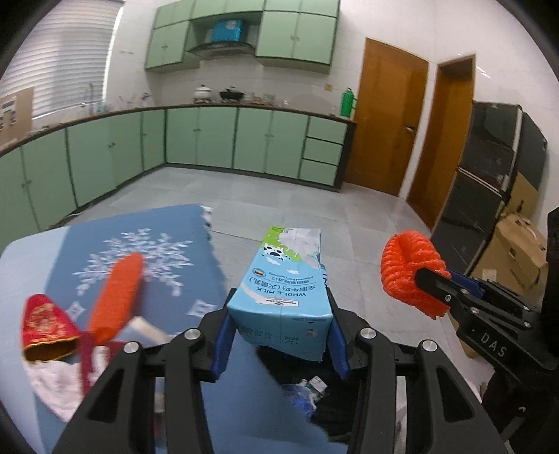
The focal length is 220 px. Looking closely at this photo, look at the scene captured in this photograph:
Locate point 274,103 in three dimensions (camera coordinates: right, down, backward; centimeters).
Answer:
(-5.5, -148.9, -203.9)

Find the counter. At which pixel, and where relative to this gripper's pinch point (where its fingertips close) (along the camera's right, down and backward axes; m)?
(168, 265), offset (-0.162, 0.007, -0.149)

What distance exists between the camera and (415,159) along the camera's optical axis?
2.194m

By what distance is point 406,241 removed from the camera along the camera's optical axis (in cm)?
16.9

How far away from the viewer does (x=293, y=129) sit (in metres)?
1.893

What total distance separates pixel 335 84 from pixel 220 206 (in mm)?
1959

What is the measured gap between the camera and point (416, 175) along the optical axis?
7.284ft

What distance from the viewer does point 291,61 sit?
1.650 metres

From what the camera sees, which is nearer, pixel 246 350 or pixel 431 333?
pixel 246 350

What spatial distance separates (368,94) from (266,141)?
140.6 cm

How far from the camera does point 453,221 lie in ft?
3.347

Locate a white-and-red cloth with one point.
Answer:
(52, 384)

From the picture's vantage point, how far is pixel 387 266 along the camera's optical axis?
177 mm

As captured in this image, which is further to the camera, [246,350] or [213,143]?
[213,143]

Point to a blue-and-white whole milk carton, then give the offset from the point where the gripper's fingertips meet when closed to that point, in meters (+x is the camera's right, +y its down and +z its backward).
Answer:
[285, 283], offset (0.003, -0.010, 0.015)

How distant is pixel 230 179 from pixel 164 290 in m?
1.970

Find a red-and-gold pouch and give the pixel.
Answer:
(47, 325)

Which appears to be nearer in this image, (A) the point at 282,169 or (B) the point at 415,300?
(B) the point at 415,300

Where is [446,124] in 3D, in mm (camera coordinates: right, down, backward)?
(2013, -1358, -1712)

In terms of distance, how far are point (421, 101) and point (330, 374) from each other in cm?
298.5

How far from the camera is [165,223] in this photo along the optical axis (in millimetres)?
369
